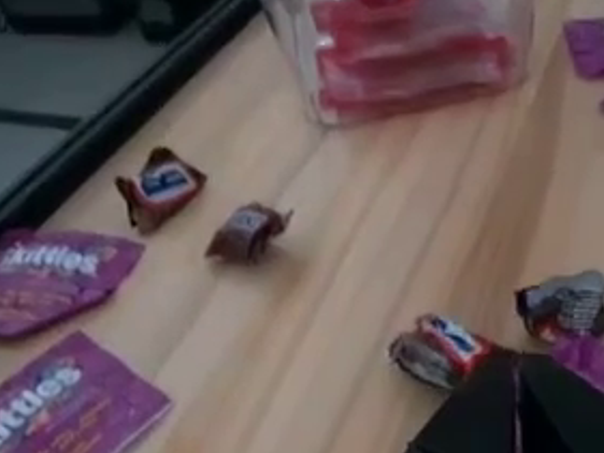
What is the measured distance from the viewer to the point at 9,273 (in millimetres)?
384

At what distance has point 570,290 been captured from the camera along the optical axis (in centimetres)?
26.5

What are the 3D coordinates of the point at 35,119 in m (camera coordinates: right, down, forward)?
(-0.806, -0.330, 2.381)

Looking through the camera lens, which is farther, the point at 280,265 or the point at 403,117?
the point at 403,117

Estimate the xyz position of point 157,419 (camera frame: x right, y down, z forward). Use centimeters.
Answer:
(-5.8, 8.1, 30.2)

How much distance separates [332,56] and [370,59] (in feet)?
0.07

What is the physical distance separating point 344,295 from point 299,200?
0.266 feet

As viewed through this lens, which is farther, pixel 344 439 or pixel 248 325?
pixel 248 325

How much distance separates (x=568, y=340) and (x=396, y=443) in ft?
0.26

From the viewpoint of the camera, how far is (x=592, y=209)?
32.8cm

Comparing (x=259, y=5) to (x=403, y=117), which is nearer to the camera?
(x=403, y=117)

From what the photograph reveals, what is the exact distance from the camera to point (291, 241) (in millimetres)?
366

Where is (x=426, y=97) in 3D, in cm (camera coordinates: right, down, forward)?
(7.7, -7.9, 42.6)

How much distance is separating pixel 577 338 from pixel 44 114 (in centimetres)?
234.0

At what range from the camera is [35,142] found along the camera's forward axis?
226.0cm

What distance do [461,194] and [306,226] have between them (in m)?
0.08

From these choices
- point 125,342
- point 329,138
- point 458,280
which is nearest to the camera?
point 458,280

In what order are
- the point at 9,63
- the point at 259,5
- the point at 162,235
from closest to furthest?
the point at 162,235 < the point at 259,5 < the point at 9,63

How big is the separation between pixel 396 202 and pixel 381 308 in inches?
2.93

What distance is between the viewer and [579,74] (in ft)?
1.38

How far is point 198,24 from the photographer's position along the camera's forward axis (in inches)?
22.14

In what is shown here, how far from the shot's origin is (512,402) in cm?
8.2

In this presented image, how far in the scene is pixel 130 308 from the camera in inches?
14.15
